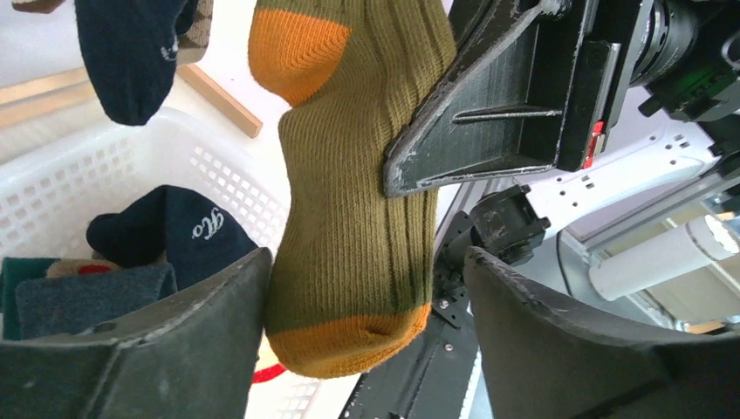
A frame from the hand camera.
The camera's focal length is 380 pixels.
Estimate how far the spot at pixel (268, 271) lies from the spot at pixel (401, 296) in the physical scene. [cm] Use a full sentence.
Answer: The segment joining the spot at pixel (401, 296) and the spot at pixel (268, 271) has a length of 5.0 centimetres.
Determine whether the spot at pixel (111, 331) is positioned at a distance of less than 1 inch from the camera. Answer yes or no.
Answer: no
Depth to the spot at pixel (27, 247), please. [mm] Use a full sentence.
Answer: Measured from the camera, the spot at pixel (27, 247) is 271 millimetres away.
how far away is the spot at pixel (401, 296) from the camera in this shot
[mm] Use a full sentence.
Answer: The range from the camera to the spot at pixel (401, 296) is 135 millimetres.
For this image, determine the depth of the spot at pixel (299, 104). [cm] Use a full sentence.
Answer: Looking through the camera, the spot at pixel (299, 104) is about 16.6 centimetres away.
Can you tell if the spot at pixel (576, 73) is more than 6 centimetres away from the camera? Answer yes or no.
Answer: yes
